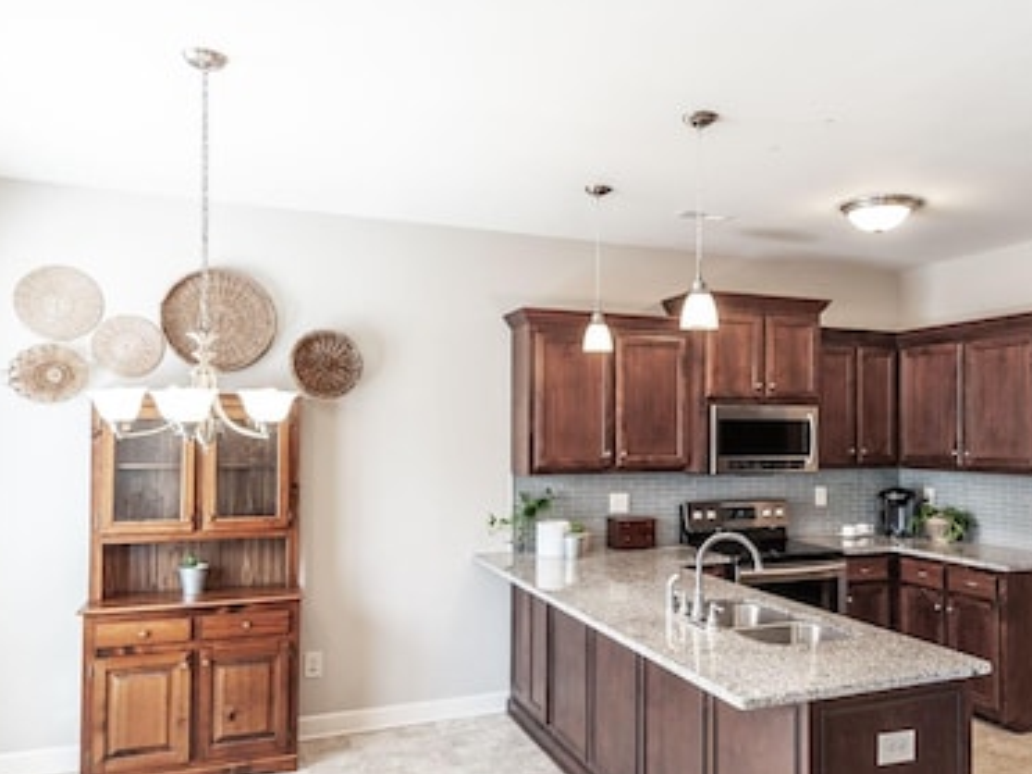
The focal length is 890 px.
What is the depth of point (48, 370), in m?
4.14
